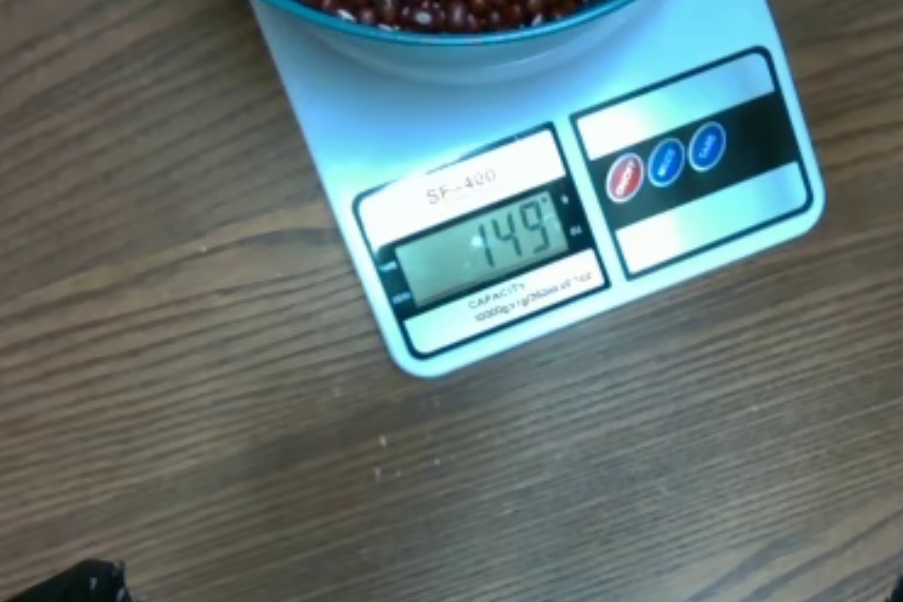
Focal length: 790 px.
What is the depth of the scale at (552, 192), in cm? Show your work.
True size ≈ 15.2 cm
Edges: (327, 197), (773, 24)
Size in pixels = √((773 − 327)² + (197 − 24)²) = 478 px
Depth = focal length × true size / size in pixels = 790 × 15.2 / 478 = 25.1 cm
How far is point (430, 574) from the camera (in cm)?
27.0
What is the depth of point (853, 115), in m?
0.276
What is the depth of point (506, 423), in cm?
27.1
